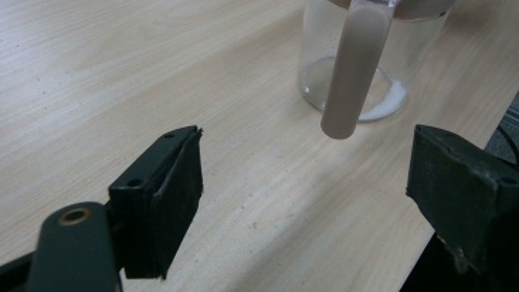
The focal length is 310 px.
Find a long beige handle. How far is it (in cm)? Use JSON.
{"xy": [369, 19], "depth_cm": 12.0}
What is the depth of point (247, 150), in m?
0.180
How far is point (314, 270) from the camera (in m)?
0.139
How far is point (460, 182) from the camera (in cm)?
7.6
